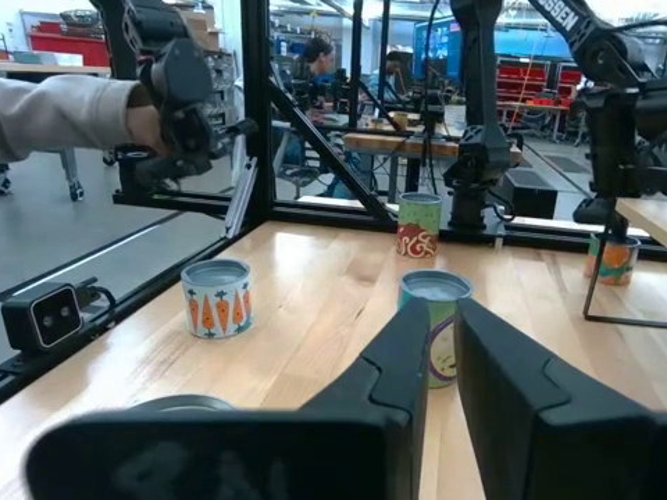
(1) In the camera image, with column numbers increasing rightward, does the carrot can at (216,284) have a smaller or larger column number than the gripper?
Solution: Smaller
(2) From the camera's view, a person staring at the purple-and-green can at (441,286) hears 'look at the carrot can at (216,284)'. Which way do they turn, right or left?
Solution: Left
